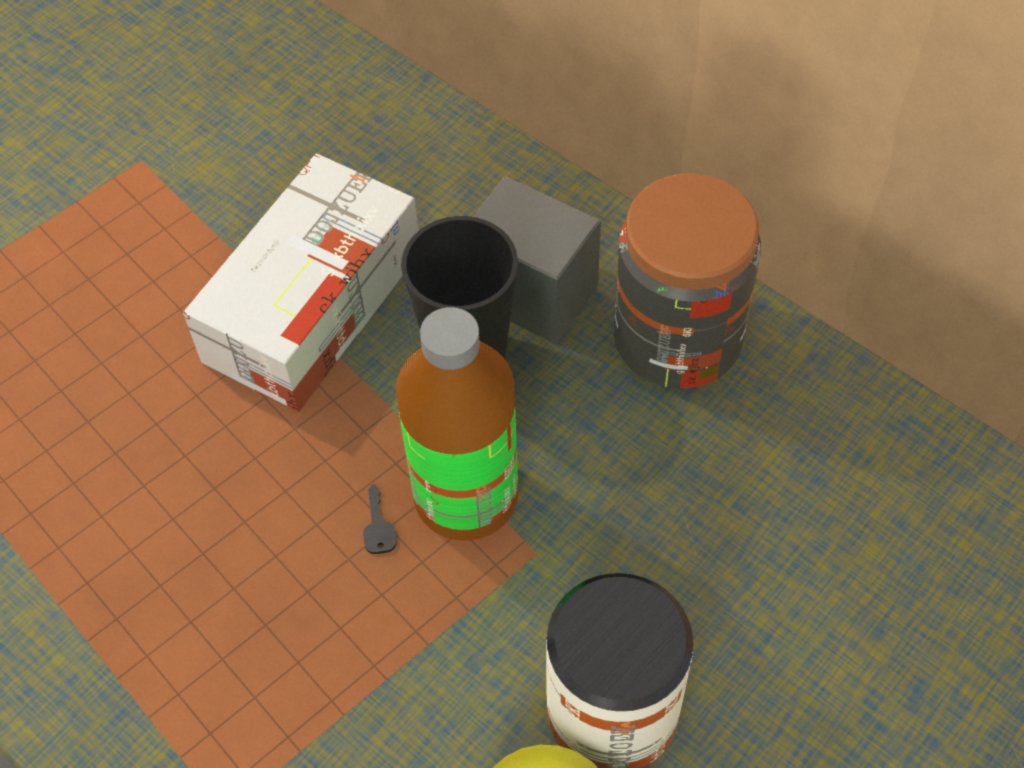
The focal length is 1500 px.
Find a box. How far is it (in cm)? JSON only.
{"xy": [303, 282], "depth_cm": 93.5}
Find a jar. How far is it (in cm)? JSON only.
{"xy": [685, 279], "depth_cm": 85.8}
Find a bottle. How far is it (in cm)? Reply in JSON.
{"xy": [459, 428], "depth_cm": 79.6}
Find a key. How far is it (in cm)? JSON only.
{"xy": [378, 527], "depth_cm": 90.7}
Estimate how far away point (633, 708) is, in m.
0.737
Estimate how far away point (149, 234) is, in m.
1.032
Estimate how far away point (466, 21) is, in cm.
135.9
